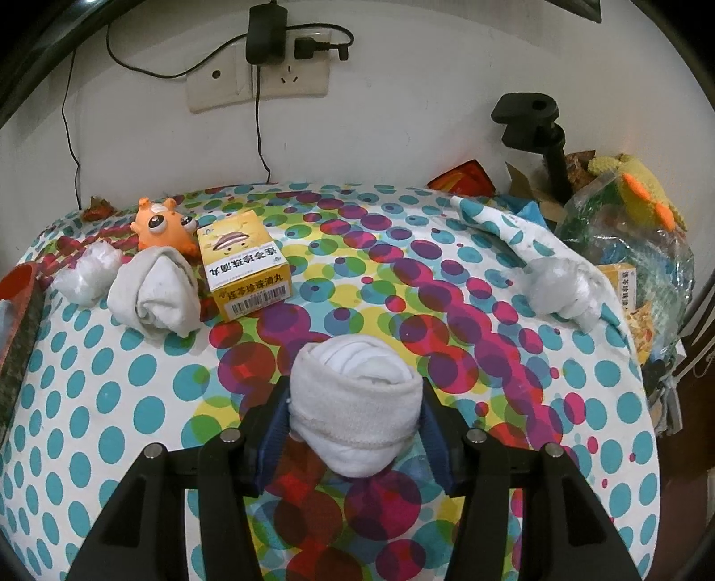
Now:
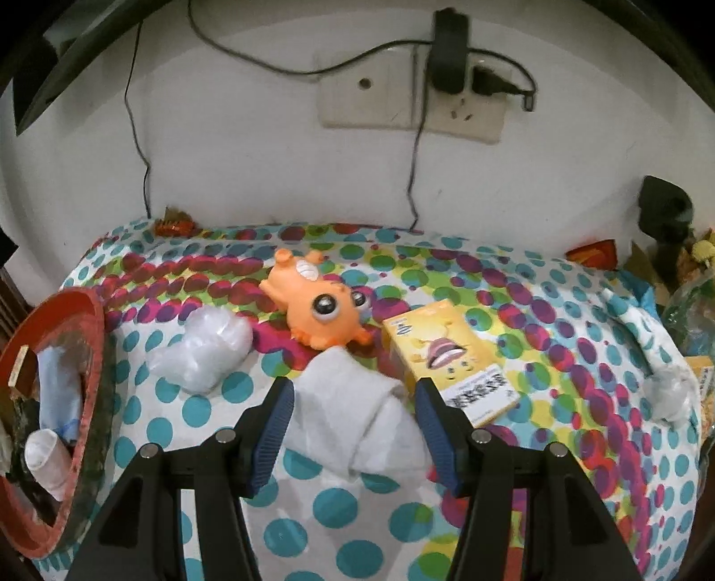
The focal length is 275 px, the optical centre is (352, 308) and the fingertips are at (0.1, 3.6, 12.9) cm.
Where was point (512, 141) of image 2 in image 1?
[341, 90]
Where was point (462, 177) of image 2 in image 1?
[300, 129]
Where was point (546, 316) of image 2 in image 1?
[377, 225]
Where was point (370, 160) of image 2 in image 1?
[227, 131]
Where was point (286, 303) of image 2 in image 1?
[141, 231]
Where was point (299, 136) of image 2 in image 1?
[177, 123]
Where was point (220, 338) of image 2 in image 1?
[99, 261]
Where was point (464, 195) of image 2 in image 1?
[305, 144]
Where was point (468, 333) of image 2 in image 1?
[258, 227]
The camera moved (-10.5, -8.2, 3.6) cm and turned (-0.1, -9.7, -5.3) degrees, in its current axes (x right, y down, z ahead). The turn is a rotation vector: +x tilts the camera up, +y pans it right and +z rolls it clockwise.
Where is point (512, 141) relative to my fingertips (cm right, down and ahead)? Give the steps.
Match in image 1: (341, 90)
Lens distortion: too large to triangulate
Depth by eye ≈ 19.5 cm
Right of the camera ≈ 15.4 cm
Down from the camera ≈ -16.1 cm
Offset = (right, down, depth) - fingertips = (15.4, -16.1, 19.5) - (0.1, 3.6, 12.9) = (15.3, -19.7, 6.6) cm
Between the fingers? no
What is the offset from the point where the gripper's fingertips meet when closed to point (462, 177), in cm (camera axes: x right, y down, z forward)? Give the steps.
Match in image 1: (300, 129)
Lens distortion: too large to triangulate
Depth by eye ≈ 23.7 cm
Right of the camera ≈ 11.0 cm
Down from the camera ≈ -13.2 cm
Offset = (right, down, depth) - fingertips = (11.0, -13.2, 23.7) - (0.1, 3.6, 12.9) = (10.9, -16.8, 10.8) cm
Between the fingers? no
